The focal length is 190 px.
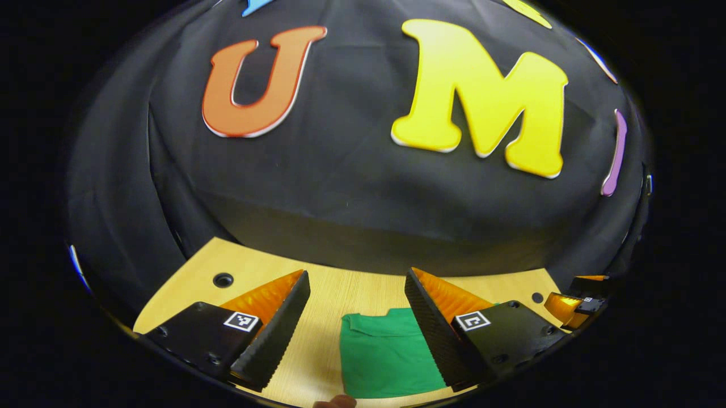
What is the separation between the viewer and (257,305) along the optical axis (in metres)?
0.08

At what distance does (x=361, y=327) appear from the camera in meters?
0.27

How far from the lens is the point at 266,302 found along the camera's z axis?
0.08 m

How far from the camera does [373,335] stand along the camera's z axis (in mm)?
255

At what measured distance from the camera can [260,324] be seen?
60 mm

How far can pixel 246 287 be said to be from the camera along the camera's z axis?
315 mm
